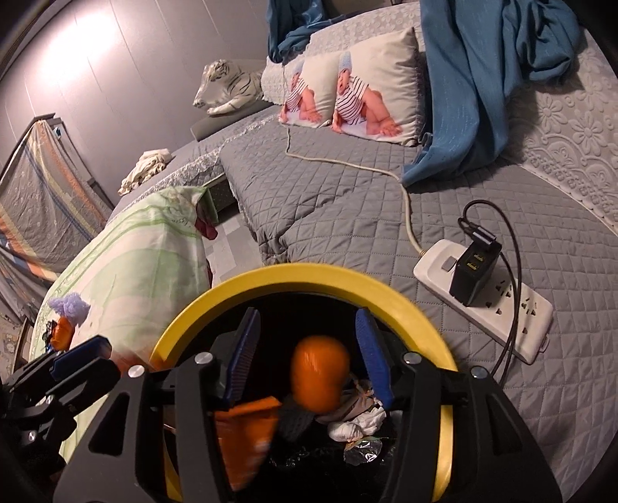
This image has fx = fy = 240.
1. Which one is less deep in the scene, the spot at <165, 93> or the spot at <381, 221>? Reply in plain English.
The spot at <381, 221> is closer to the camera.
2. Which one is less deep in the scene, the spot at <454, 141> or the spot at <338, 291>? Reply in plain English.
The spot at <338, 291> is closer to the camera.
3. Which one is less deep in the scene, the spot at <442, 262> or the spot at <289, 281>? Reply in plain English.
The spot at <289, 281> is closer to the camera.
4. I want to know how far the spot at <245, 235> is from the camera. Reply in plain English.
Close to 125.7 cm.
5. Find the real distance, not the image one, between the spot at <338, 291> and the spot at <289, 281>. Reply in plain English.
I'd say 4.7 cm.
